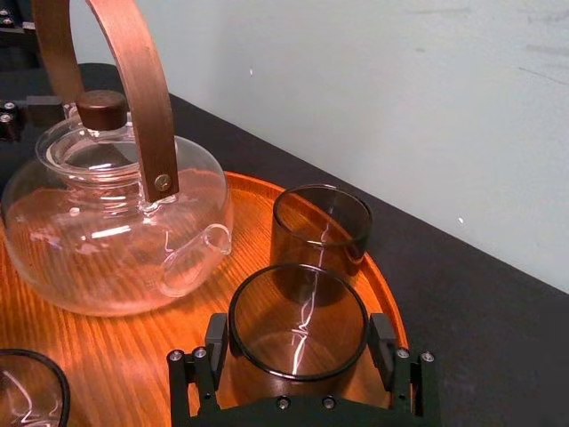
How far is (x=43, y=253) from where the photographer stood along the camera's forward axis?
0.198 meters

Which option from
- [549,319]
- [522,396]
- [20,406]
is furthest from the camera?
[549,319]

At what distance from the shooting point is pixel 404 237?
335 mm

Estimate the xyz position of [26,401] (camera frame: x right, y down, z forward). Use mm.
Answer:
(-136, 96, 182)

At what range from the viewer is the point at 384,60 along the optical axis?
32.9cm

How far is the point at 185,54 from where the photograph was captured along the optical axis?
20.94 inches

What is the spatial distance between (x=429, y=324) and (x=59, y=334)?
0.812 ft

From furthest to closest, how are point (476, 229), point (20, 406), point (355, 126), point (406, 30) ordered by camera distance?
point (355, 126)
point (476, 229)
point (406, 30)
point (20, 406)

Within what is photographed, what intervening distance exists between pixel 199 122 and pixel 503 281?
1.397 feet

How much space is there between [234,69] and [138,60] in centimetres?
34.3

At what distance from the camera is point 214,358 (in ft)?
0.499

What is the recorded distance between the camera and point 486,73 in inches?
10.94

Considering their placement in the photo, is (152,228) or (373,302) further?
(373,302)

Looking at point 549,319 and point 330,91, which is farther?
point 330,91

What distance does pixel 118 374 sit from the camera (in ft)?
0.650

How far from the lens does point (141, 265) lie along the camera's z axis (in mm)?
202

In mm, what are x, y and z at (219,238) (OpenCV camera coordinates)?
(-34, 10, 175)

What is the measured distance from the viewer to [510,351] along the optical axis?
0.789 ft

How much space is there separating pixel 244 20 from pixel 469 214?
343 mm

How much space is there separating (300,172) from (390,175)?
106 millimetres

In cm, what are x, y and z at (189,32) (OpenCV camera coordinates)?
(-14.0, -27.0, 50.3)

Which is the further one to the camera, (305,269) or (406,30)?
(406,30)

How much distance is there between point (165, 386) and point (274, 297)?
8.0cm
